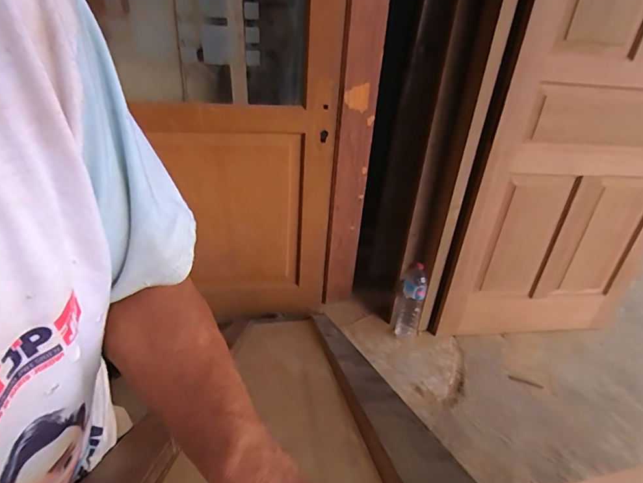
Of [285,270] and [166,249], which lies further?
[285,270]

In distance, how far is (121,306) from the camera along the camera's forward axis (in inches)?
12.64

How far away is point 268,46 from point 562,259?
1338 mm

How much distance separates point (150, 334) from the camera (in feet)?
1.00

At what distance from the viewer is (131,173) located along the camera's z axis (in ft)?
0.88

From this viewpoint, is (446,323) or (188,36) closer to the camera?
(188,36)

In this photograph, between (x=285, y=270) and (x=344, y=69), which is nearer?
(x=344, y=69)

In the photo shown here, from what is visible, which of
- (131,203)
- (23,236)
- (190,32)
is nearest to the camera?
(23,236)

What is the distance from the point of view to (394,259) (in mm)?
1834

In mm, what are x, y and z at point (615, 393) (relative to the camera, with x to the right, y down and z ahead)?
(1115, 577, 1549)

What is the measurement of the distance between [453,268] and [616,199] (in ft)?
2.08

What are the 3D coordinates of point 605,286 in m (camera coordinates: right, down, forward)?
(1.164, 0.184, 1.675)

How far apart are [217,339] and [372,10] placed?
3.836 ft

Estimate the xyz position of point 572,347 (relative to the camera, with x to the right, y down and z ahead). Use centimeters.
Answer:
(103.8, 43.9, 168.9)

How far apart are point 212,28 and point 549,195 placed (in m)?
1.22

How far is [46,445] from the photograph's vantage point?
0.909 feet

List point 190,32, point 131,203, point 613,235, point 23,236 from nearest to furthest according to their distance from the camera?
point 23,236, point 131,203, point 190,32, point 613,235

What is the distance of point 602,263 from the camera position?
1.62 meters

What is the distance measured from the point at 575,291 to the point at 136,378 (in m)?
1.81

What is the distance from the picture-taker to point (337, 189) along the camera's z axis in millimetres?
1438

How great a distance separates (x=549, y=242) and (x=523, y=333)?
0.41 meters

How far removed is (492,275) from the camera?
1.56 meters

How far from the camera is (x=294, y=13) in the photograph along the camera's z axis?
1.37m
